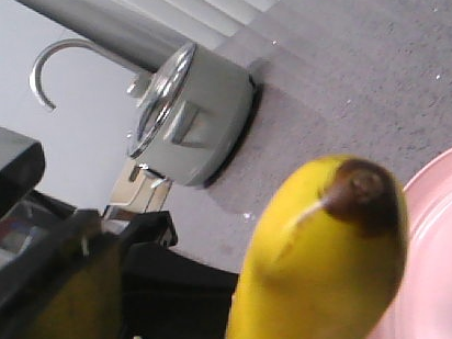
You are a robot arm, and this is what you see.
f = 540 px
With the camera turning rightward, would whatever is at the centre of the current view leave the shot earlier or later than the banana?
earlier
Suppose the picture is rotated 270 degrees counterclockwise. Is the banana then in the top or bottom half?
bottom
